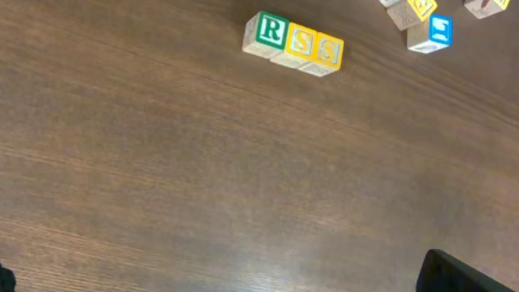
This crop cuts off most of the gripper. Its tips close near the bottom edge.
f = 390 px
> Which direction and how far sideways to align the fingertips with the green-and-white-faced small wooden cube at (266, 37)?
right: 2.2 inches
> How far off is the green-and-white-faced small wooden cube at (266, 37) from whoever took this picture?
13.7 inches
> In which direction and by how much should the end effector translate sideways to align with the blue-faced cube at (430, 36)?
right: 9.5 inches
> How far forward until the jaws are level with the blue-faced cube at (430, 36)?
13.6 inches
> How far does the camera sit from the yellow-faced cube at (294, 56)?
14.1 inches
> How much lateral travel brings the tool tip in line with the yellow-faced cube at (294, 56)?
right: 3.3 inches
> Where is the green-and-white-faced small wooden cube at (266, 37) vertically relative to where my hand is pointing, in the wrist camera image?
up: 0.2 inches
